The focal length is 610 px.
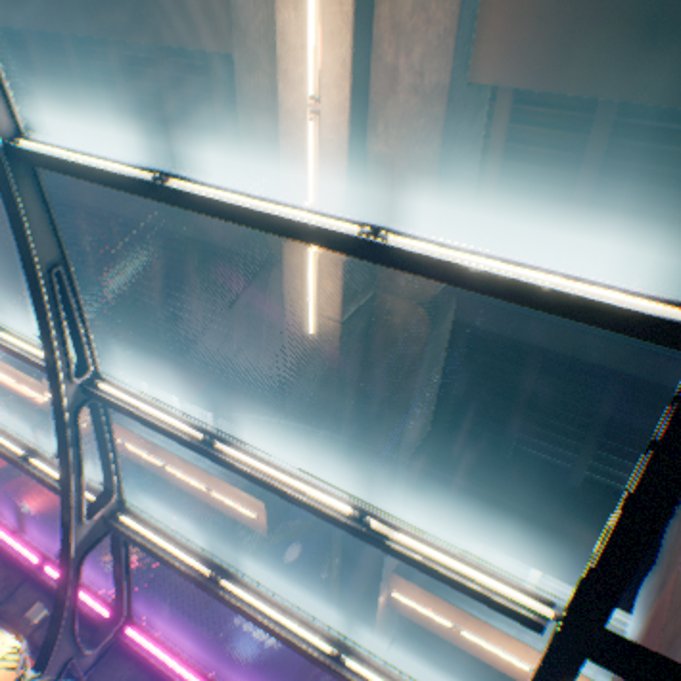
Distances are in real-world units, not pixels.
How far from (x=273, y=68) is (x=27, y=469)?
29.4 feet

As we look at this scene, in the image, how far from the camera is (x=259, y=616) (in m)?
8.92

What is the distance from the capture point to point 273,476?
7.71 m

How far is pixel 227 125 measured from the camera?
630 inches

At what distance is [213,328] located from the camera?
20.8m

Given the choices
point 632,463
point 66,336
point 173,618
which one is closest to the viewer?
point 66,336

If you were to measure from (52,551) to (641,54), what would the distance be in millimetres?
15394

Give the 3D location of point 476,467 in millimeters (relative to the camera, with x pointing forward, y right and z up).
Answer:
(16249, 3427, -3355)

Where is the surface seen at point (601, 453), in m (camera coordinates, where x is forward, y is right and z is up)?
(15.56, 6.18, -2.82)

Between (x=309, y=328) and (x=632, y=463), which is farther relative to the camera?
(x=632, y=463)

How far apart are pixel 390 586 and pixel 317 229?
17.7 meters

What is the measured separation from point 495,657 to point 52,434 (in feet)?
157

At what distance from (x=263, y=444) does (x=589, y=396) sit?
29.1 feet

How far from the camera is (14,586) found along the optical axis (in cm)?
1331

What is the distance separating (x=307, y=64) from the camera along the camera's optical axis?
425 inches

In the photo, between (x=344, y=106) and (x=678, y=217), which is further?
(x=678, y=217)

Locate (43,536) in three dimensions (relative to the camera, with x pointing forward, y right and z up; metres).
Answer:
(14.55, -7.67, -5.05)

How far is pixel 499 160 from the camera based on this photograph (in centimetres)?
1300

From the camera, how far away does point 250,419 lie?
19.5 m

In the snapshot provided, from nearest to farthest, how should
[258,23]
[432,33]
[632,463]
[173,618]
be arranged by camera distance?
[432,33]
[258,23]
[173,618]
[632,463]

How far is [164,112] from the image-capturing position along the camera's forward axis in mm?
17264

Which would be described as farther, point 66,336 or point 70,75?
point 70,75

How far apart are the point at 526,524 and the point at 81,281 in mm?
18057
